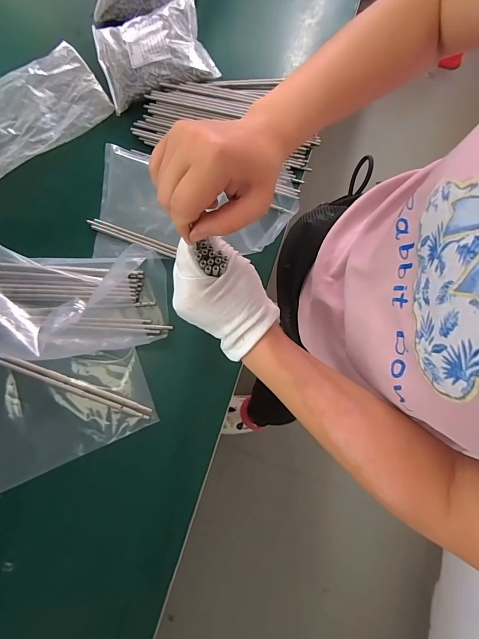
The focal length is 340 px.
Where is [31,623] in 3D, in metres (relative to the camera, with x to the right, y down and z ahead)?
(-0.487, 0.683, 0.899)

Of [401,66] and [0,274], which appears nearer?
[401,66]

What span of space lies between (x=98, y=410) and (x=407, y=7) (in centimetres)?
55.3

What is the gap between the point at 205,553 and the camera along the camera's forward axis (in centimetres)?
128.4

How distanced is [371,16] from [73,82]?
54.5cm

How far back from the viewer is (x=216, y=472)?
4.822ft

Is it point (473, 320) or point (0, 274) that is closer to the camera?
point (473, 320)

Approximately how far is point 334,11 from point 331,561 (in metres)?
1.57

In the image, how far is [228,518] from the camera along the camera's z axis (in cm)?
137.9

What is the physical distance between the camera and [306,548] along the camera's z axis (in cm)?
136.6

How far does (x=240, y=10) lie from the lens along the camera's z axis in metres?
0.64

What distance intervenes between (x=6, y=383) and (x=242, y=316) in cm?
44.3

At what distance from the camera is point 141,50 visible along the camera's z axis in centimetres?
50.8

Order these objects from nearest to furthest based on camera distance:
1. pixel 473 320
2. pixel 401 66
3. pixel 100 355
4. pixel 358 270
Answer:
pixel 473 320
pixel 401 66
pixel 358 270
pixel 100 355

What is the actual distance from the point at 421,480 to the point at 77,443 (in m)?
0.42

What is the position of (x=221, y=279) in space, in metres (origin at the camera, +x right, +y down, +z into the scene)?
(-0.016, -0.036, 0.282)

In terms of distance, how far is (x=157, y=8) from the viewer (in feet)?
1.76

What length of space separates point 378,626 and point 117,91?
1565mm

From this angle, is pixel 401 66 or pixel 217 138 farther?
pixel 401 66

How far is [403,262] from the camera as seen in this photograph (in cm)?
28.3

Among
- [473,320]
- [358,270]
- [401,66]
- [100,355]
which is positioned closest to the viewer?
[473,320]

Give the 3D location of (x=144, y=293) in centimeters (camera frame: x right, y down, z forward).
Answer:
(-14.8, -4.5, 52.1)

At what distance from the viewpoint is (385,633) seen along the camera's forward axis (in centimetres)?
119.4
